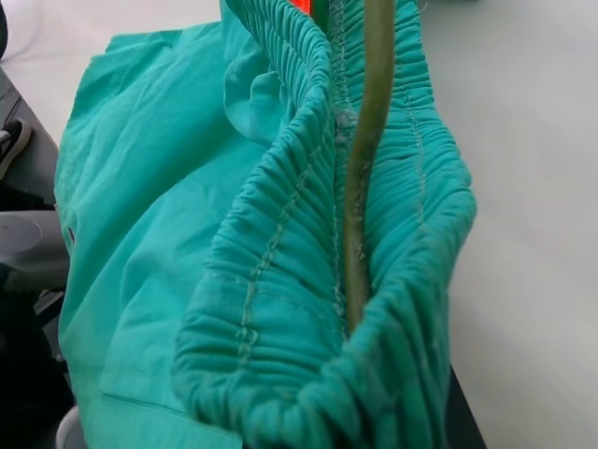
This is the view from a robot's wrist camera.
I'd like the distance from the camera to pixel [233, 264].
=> Roughly 86 millimeters
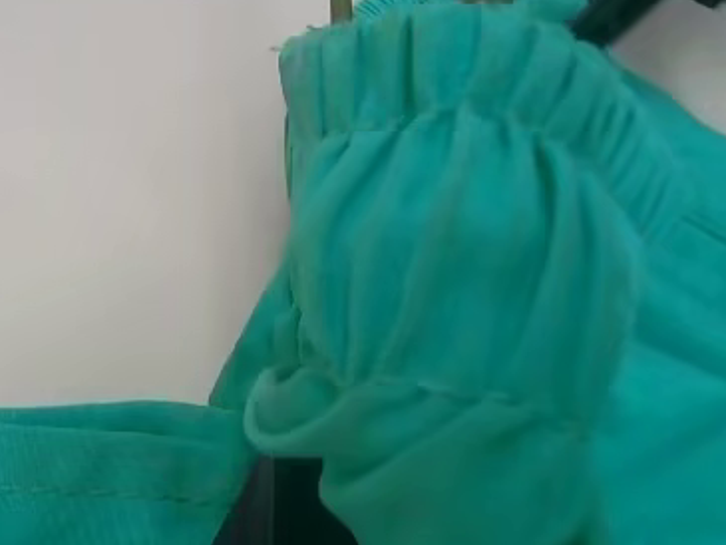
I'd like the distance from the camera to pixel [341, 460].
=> Roughly 64 millimeters
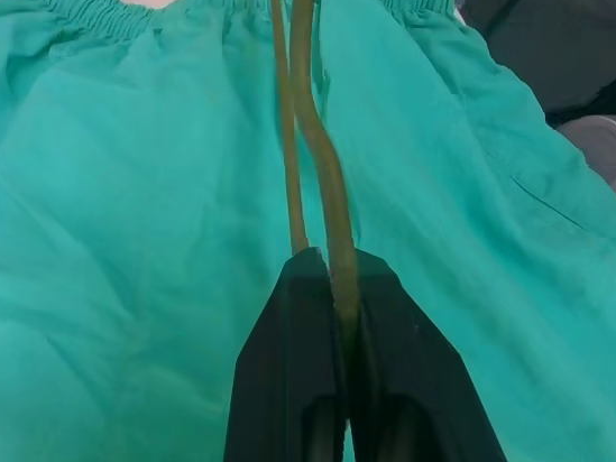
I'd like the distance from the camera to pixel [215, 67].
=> Roughly 202 millimeters
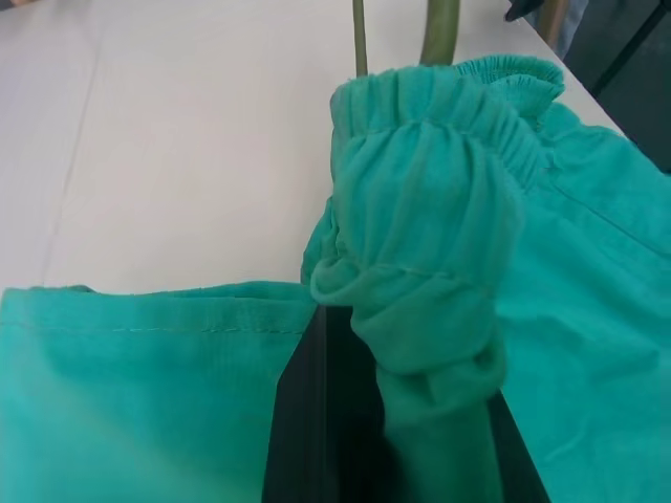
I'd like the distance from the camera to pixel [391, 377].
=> Roughly 62 millimeters
